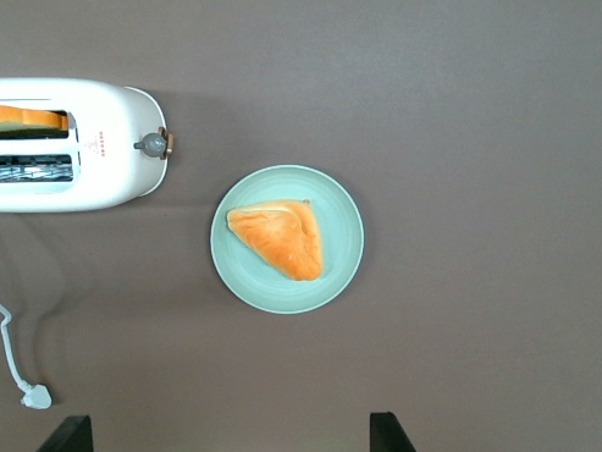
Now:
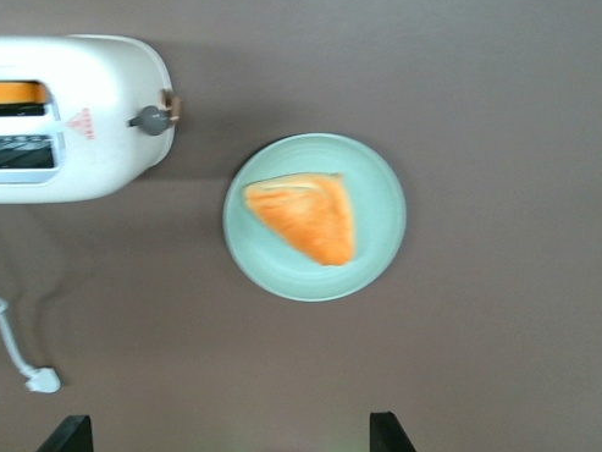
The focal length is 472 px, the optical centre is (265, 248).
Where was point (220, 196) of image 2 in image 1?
[206, 220]
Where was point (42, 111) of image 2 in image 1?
[64, 135]
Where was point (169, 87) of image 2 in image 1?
[165, 127]
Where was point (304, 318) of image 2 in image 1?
[281, 332]
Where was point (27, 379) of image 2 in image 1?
[22, 394]
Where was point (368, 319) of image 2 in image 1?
[338, 332]
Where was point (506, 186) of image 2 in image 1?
[449, 210]
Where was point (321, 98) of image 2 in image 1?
[292, 137]
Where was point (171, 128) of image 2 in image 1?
[166, 160]
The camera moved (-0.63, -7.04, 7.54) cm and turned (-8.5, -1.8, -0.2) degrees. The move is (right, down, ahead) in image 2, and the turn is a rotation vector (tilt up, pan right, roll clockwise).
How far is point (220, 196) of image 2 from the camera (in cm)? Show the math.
Same point in image 1: (206, 220)
Lens distortion: small
Without the rotation = (206, 220) rotated by (8.5, 1.8, 0.2) degrees = (220, 149)
Shift in y = 149 - 196 = -47 px
Pixels from centre = 149 - 248 = -99 px
Depth = (focal length · move down - pixels from centre · move ahead) / shift = (472 · (-7.04) - (-99) · 7.54) / (-47) = (-3322.88 - (-746.46)) / (-47) = -2576.42 / (-47) = 54.8 cm
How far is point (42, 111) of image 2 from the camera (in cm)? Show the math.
Same point in image 1: (64, 135)
Lens distortion: small
Without the rotation = (64, 135) rotated by (8.5, 1.8, 0.2) degrees = (73, 59)
Shift in y = 59 - 111 = -52 px
Pixels from centre = 59 - 248 = -189 px
Depth = (focal length · move down - pixels from centre · move ahead) / shift = (472 · (-7.04) - (-189) · 7.54) / (-52) = (-3322.88 - (-1425.06)) / (-52) = -1897.82 / (-52) = 36.5 cm
